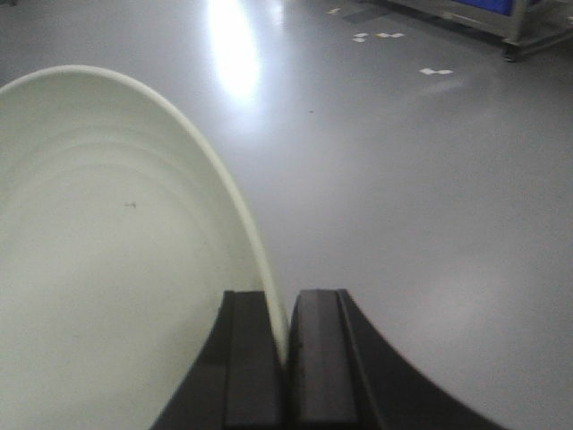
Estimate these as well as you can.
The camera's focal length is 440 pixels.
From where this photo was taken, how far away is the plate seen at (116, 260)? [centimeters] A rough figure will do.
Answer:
I'd say 16 centimeters.
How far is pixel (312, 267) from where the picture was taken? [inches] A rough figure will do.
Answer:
53 inches, roughly.
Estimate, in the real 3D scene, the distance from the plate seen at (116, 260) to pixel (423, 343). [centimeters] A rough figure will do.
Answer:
They're about 108 centimeters apart.
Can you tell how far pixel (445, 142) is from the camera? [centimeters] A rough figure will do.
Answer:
It's roughly 177 centimeters from the lens.
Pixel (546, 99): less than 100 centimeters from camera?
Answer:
no
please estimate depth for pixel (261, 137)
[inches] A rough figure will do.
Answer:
Its depth is about 77 inches.
